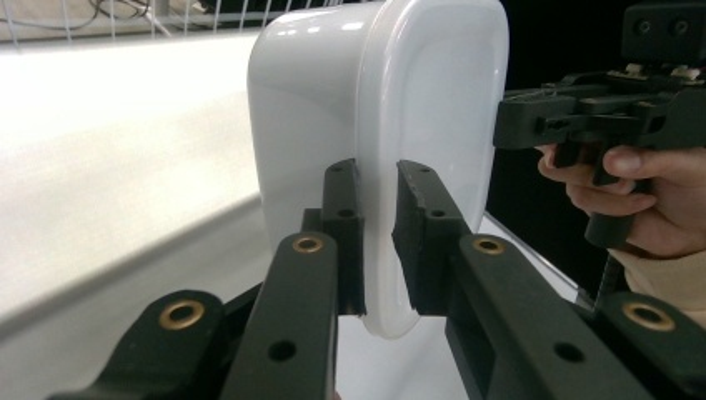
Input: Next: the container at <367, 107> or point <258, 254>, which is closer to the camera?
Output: container at <367, 107>
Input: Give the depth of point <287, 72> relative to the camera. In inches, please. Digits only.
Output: 5.7
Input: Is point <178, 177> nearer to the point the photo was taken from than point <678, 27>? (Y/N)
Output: N.
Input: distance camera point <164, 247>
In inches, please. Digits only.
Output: 14.0
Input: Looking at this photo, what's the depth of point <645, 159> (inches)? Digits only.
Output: 7.2
